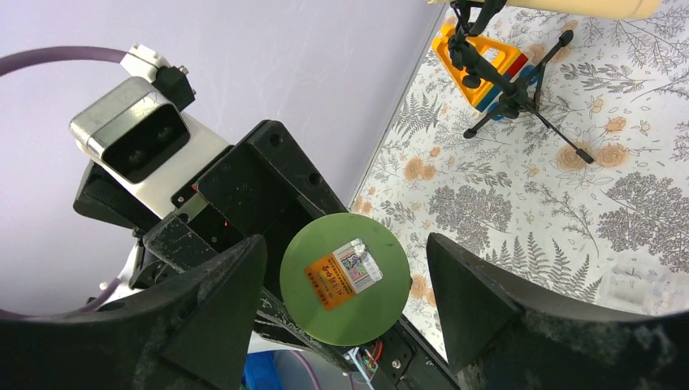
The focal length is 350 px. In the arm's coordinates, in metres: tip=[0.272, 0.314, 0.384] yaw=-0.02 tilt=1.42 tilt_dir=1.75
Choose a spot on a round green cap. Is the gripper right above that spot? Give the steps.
Round green cap: pixel (344, 279)
Where the gripper would land: (639, 313)
Gap right in the image: about 0.007 m (as if seen from straight overhead; perspective puts the point's pixel left of the landing spot)
Gap up in the image: about -0.018 m (as if seen from straight overhead; perspective puts the point's pixel above the landing spot)
Image right, in the arm's axes = (cos(yaw), sin(yaw)) = (cos(-0.02), sin(-0.02)) = (1.000, -0.020)
Image up, in the arm's axes = (-sin(yaw), cos(yaw)) = (0.020, 1.000)
Move = gap right * image right + gap up * image up = 0.007 * (1.000, -0.020) + (-0.018) * (0.020, 1.000) = (0.007, -0.018) m
New position = tip + move = (0.272, 0.314) + (0.007, -0.018) = (0.279, 0.296) m
Length of the move = sqrt(0.007^2 + (-0.018)^2) = 0.019 m
Lined up (within 0.02 m)? 0.019 < 0.02, so yes
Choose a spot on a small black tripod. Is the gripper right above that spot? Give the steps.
Small black tripod: pixel (508, 85)
Where the gripper would land: (639, 313)
Gap right in the image: about -0.033 m
Gap up in the image: about 0.277 m
Image right, in the arm's axes = (cos(yaw), sin(yaw)) = (cos(-0.02), sin(-0.02)) = (1.000, -0.020)
Image up, in the arm's axes = (-sin(yaw), cos(yaw)) = (0.020, 1.000)
Move = gap right * image right + gap up * image up = -0.033 * (1.000, -0.020) + 0.277 * (0.020, 1.000) = (-0.027, 0.278) m
New position = tip + move = (0.272, 0.314) + (-0.027, 0.278) = (0.245, 0.592) m
Length of the move = sqrt((-0.027)^2 + 0.278^2) = 0.279 m
Lined up (within 0.02 m)? 0.279 >= 0.02, so no
